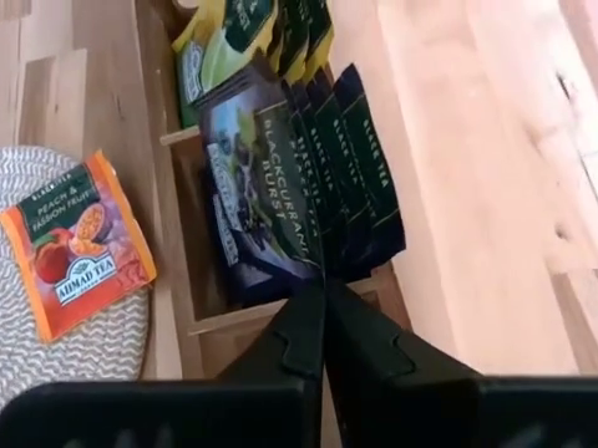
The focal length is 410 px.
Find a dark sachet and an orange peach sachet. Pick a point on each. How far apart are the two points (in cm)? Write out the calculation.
Dark sachet: at (388, 244), depth ~ 11.9 cm
Orange peach sachet: at (84, 255), depth ~ 19.7 cm
Difference across the image ~ 12.9 cm
Depth difference = 19.7 - 11.9 = 7.8 cm
Total distance = sqrt(difference across the image**2 + depth difference**2) = sqrt(12.9**2 + 7.8**2) = 15.1 cm
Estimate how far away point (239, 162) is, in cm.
13.3
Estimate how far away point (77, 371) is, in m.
0.19
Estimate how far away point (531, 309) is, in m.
0.17
